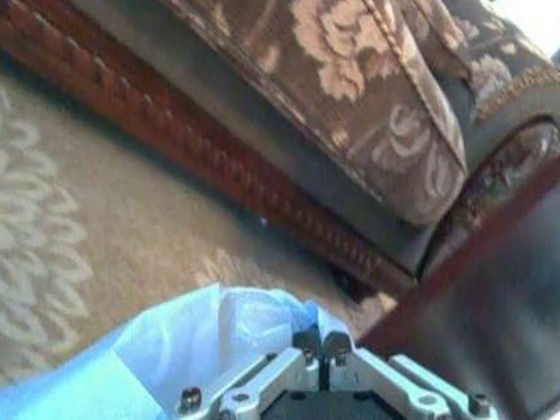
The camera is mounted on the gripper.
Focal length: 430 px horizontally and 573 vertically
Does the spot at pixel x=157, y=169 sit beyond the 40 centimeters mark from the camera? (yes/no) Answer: yes
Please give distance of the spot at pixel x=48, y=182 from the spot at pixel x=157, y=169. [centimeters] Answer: It comes to 24.0 centimeters.
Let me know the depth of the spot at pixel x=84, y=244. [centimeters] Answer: Approximately 60.4 centimeters.
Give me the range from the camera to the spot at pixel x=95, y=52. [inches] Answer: Maybe 23.1 inches.
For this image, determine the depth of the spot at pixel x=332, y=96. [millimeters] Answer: Maybe 656 millimeters.
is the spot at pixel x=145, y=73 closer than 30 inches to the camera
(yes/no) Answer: yes
